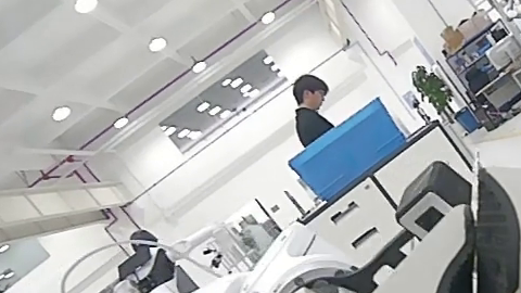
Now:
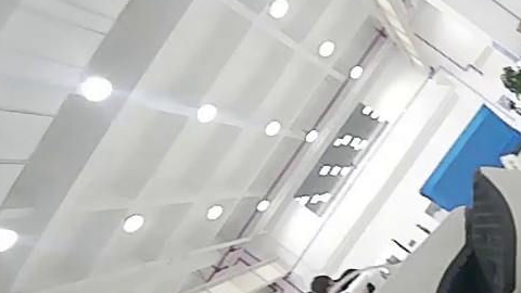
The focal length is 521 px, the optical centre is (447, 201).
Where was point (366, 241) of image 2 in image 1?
[226, 193]
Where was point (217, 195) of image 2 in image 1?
[70, 96]
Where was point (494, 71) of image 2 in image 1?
[408, 65]
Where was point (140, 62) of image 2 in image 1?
out of view
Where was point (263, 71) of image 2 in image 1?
out of view
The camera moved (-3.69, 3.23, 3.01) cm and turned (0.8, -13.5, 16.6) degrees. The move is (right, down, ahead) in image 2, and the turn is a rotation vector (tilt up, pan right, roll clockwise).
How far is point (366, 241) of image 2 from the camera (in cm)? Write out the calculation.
Same point in image 1: (226, 193)
Lens distortion: small
Without the rotation = (226, 193) rotated by (-0.8, 13.5, -16.6) degrees = (366, 243)
Shift in y = 243 - 241 = 2 px, too small to triangulate
Estimated depth ≈ 709.0 cm
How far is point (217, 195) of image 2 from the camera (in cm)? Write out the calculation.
Same point in image 1: (70, 96)
Lens distortion: too large to triangulate
Estimated depth ≈ 638.3 cm
